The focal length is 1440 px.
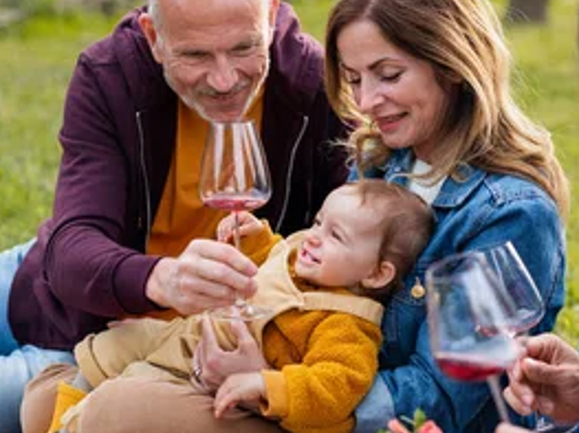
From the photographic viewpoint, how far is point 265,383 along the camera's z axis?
3820 millimetres

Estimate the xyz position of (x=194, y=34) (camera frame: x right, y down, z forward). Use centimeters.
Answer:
(-28, -54, 428)

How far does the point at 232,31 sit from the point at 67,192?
29.0 inches

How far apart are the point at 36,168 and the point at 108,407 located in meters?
5.58

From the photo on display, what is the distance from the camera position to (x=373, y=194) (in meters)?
3.97

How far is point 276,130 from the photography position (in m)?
4.75

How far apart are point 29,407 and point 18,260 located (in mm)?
809

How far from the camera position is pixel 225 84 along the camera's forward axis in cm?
432

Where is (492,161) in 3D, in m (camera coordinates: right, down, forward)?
(0.57, -0.15, 4.03)

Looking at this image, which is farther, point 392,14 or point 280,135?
point 280,135

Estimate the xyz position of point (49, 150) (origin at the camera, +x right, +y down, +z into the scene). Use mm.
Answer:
(-1672, -460, 10213)

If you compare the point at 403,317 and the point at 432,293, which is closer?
the point at 432,293

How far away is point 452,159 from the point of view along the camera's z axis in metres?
4.05

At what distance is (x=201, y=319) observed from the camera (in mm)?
4156

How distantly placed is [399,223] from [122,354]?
1041 millimetres

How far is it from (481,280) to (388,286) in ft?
4.02

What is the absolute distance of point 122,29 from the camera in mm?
4707

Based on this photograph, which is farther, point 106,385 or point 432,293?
point 106,385

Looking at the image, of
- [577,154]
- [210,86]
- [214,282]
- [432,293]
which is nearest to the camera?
[432,293]

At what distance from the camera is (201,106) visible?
14.6 ft

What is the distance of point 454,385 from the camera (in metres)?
3.87

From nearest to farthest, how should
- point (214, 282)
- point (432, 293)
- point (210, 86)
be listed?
point (432, 293) < point (214, 282) < point (210, 86)

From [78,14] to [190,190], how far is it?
44.6 feet
